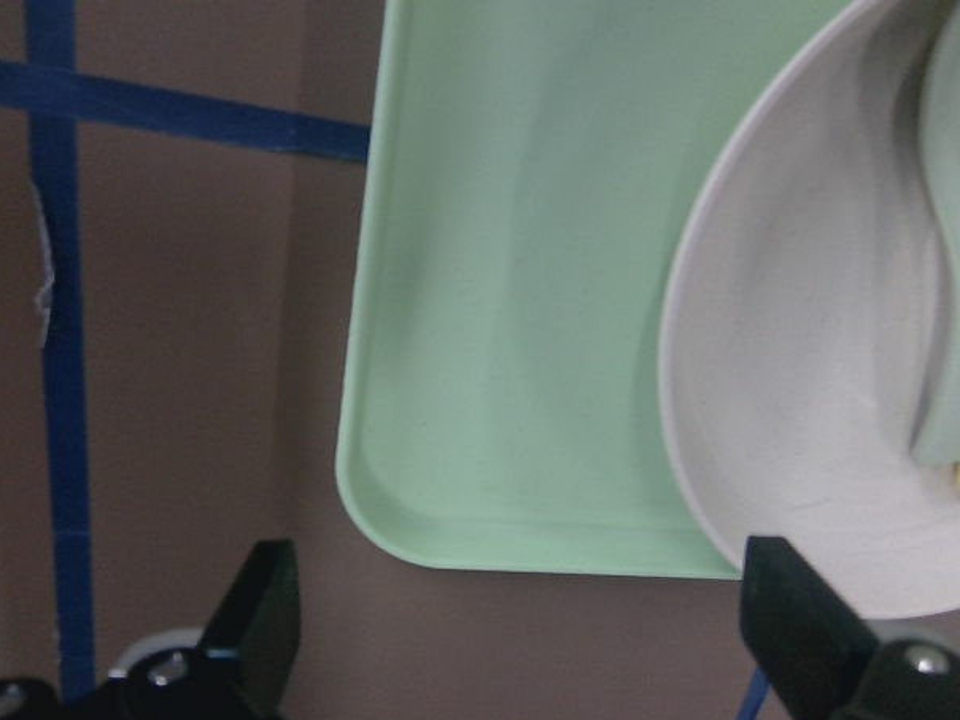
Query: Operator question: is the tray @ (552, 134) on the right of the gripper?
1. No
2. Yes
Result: 2.
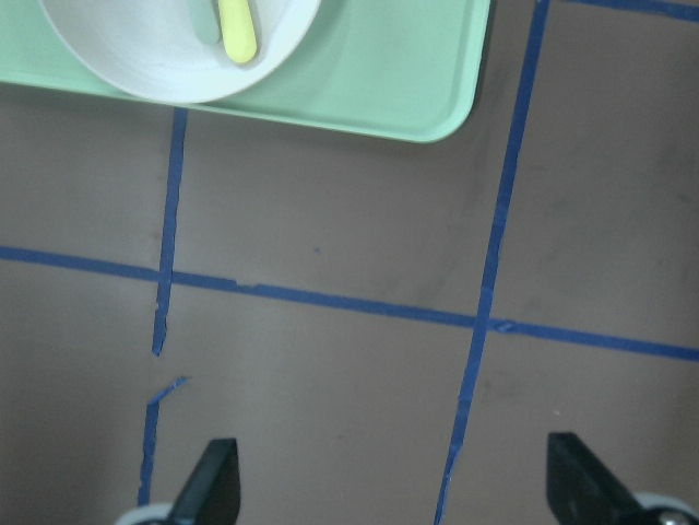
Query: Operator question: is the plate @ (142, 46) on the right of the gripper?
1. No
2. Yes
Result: 1.
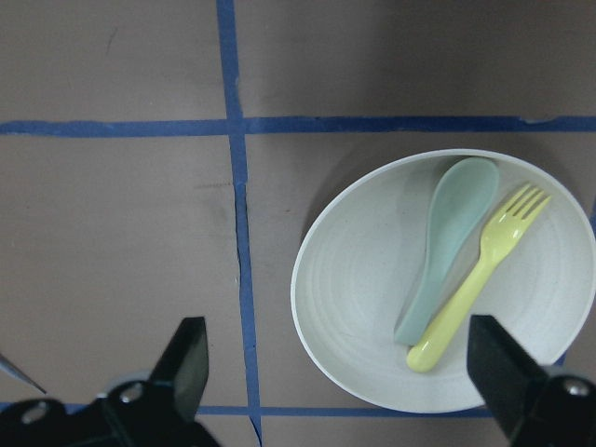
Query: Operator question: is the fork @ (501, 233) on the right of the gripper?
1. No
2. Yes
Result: 2.
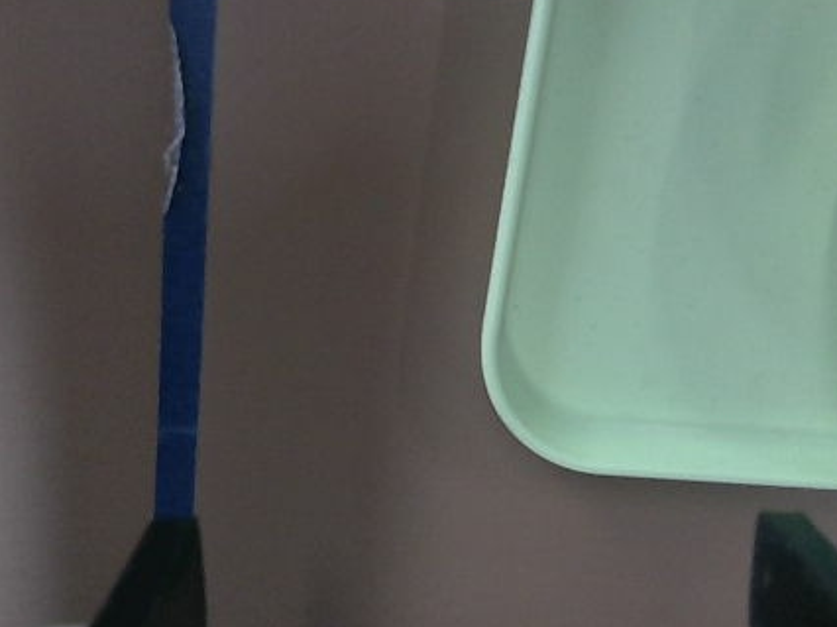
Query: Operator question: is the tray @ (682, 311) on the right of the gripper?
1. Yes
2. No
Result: 1.
